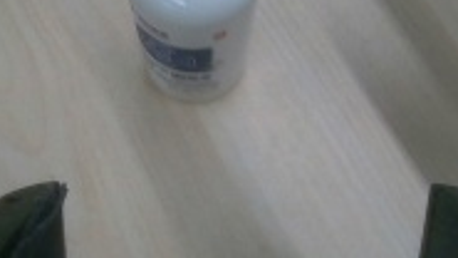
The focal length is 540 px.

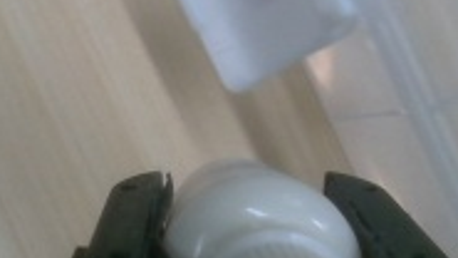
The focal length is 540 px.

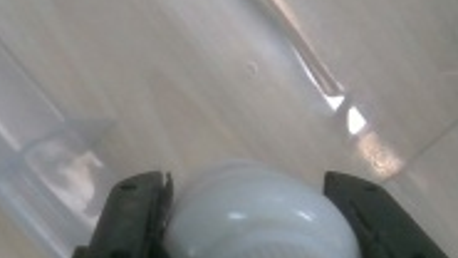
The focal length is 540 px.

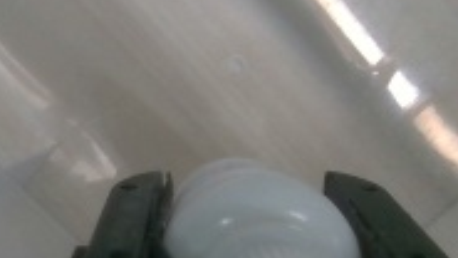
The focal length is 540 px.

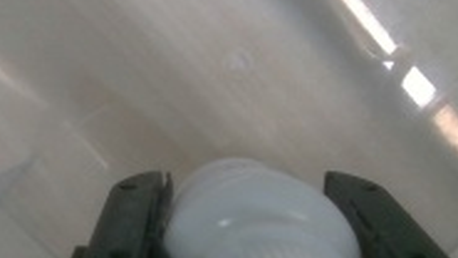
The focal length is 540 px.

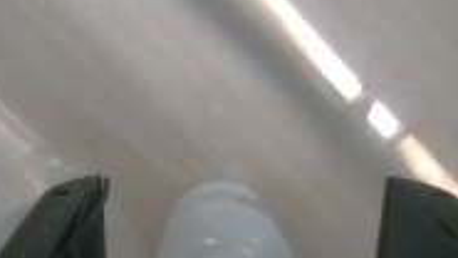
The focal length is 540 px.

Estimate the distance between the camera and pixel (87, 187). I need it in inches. Around 4.2 inches.
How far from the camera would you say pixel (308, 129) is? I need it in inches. Around 6.5 inches.
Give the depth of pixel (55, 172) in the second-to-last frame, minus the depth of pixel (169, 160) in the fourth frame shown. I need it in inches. -0.9 inches.
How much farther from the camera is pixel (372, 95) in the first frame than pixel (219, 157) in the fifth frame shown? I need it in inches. 1.2 inches.
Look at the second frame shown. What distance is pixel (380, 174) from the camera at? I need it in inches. Around 9.6 inches.
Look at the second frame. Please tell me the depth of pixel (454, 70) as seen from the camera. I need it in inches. Around 9.7 inches.
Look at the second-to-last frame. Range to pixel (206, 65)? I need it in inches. Around 5.3 inches.
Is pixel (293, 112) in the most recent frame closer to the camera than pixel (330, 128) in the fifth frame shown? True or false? False.
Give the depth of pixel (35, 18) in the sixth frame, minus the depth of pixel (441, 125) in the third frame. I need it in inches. -3.0 inches.
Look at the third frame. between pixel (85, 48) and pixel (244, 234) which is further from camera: Pixel (85, 48).
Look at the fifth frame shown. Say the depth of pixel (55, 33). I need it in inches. Around 5.2 inches.
